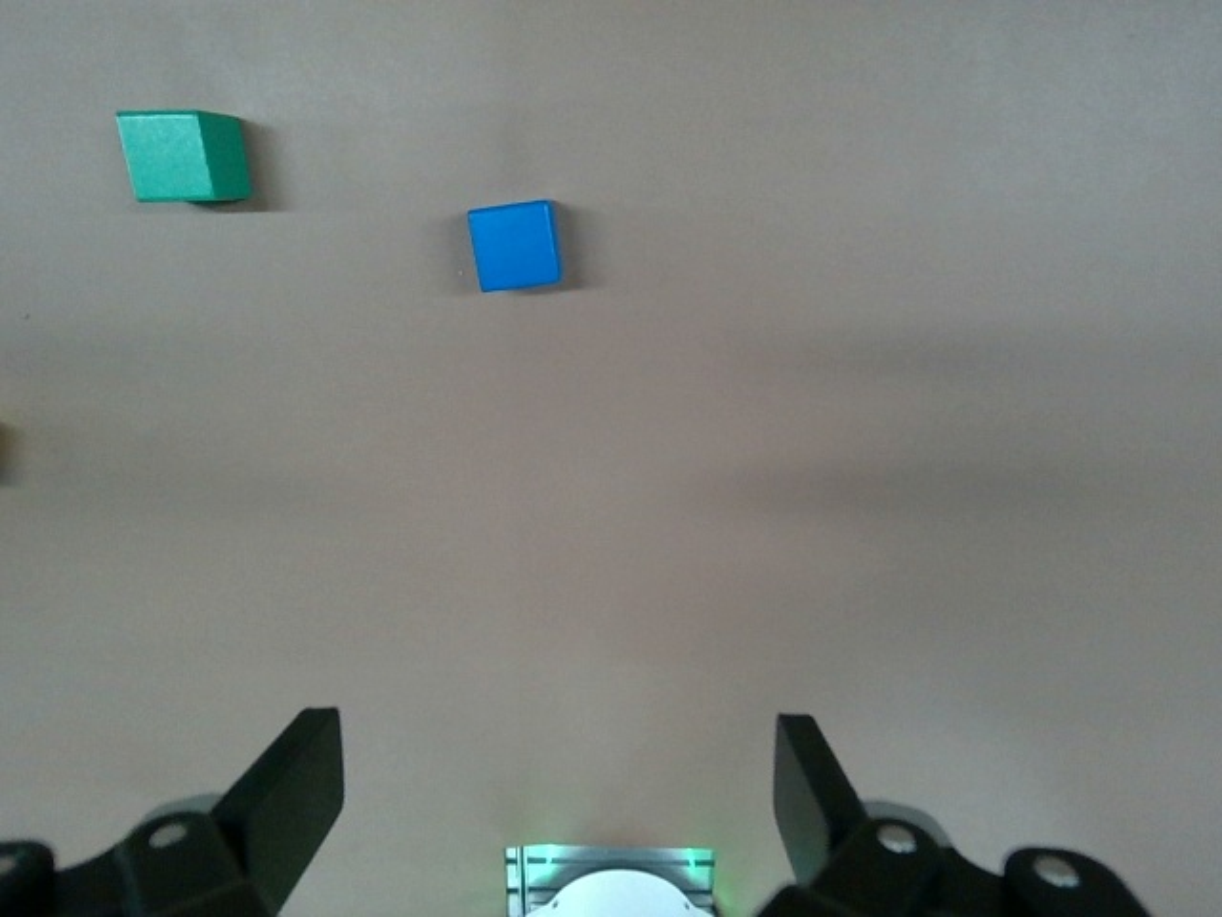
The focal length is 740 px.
**Which way, right or left in the camera view, would the green block located at (184, 153) need to slide to close the horizontal gap with the blue block located at (516, 243)?**
right

**The green block located at (184, 153) should sit in the middle of the final image. Trimming is not allowed, only adding canvas: which side, right or left?**
left

